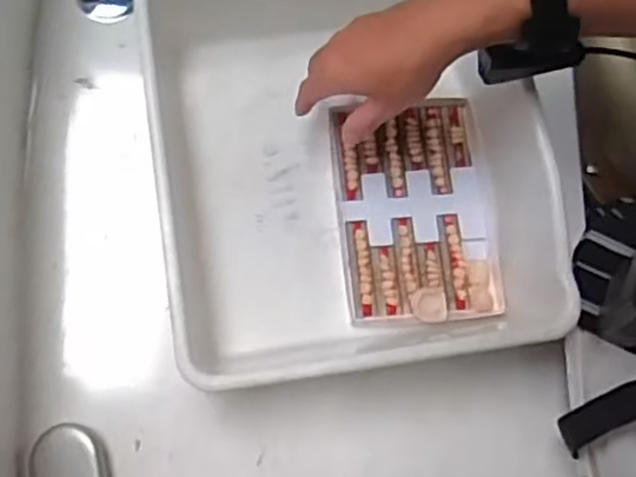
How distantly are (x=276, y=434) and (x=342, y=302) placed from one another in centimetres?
12.3

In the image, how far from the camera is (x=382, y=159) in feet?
2.142

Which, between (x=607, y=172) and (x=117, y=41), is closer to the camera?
(x=117, y=41)

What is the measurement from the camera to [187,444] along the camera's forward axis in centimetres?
60.4

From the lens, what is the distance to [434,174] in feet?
2.152

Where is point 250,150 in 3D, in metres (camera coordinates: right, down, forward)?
(-0.063, -0.082, 0.647)

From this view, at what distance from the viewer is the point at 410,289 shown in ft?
2.087

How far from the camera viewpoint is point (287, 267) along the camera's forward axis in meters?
0.632

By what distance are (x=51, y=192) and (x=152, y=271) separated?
11.9 centimetres

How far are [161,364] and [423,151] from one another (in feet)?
0.988

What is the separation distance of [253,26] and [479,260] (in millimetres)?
297

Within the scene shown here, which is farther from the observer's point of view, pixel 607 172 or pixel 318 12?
pixel 607 172

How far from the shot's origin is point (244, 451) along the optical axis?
2.010 feet

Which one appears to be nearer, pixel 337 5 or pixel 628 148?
pixel 337 5

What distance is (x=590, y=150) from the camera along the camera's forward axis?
2.510ft

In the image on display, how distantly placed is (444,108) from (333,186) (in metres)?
0.131

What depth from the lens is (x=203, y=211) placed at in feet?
2.073

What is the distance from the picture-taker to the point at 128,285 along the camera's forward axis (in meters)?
0.624

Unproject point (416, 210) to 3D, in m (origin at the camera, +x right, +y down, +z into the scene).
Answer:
(0.087, -0.027, 0.649)

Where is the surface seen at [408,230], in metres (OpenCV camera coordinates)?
(0.079, -0.009, 0.644)

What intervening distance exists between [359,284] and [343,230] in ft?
0.163
